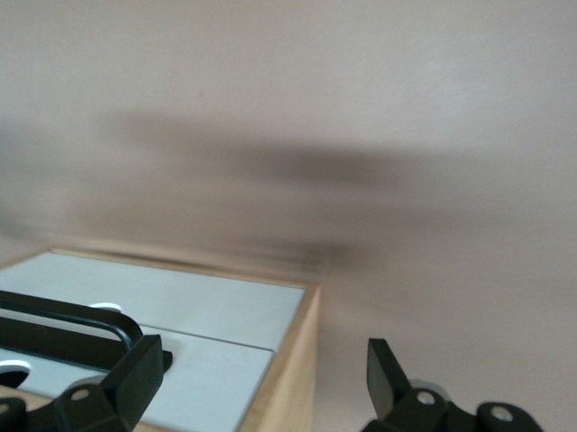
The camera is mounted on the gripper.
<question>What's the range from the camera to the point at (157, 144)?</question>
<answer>I'd say 359 millimetres.</answer>
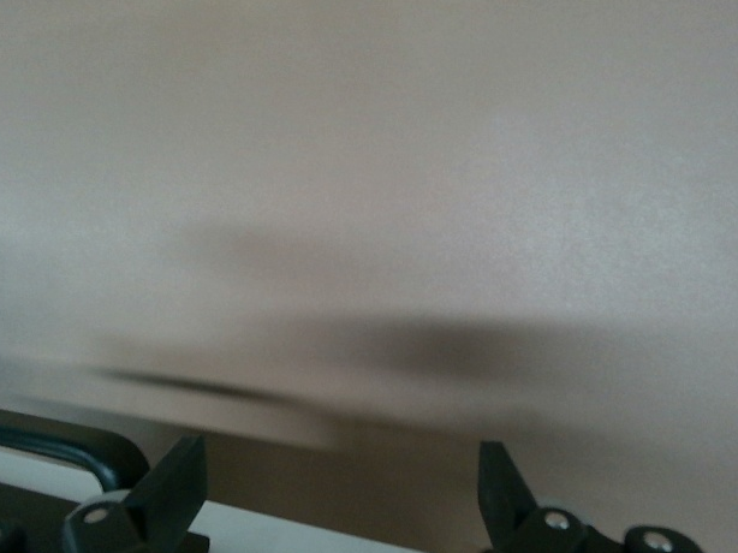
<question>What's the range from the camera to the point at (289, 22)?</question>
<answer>I'd say 298 millimetres.</answer>
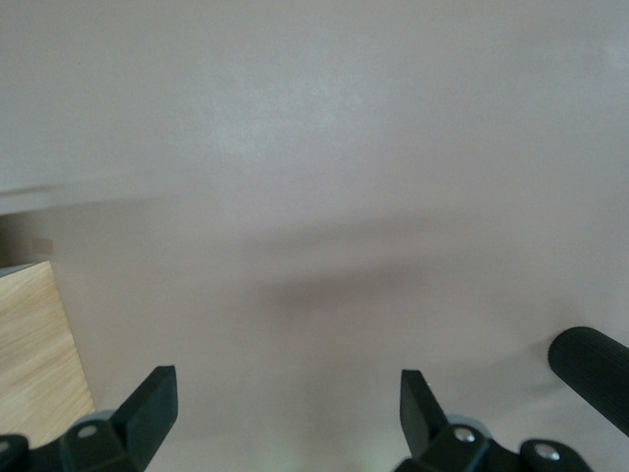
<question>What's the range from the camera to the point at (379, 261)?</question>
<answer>I'd say 565 millimetres.</answer>
